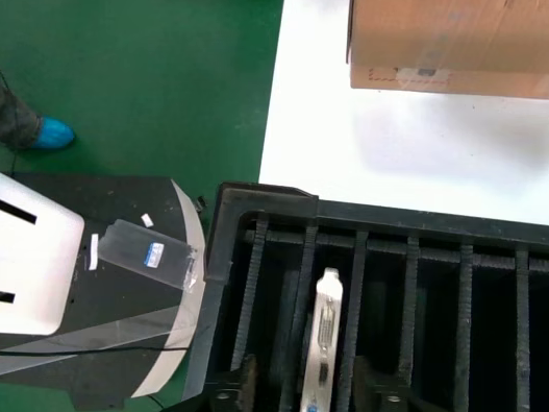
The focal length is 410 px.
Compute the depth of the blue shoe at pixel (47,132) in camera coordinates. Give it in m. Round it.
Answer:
1.3 meters.
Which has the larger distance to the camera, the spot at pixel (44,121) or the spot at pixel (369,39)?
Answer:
The spot at pixel (44,121).
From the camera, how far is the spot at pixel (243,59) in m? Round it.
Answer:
1.4 meters.
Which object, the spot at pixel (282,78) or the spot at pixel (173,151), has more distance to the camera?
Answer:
The spot at pixel (173,151).
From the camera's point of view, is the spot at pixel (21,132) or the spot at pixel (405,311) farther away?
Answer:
The spot at pixel (21,132).
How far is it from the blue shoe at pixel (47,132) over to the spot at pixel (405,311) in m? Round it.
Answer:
1.3 meters.
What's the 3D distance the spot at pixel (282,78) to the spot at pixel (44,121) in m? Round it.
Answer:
1.1 meters.
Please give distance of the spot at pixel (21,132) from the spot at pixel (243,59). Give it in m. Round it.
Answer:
0.7 meters.
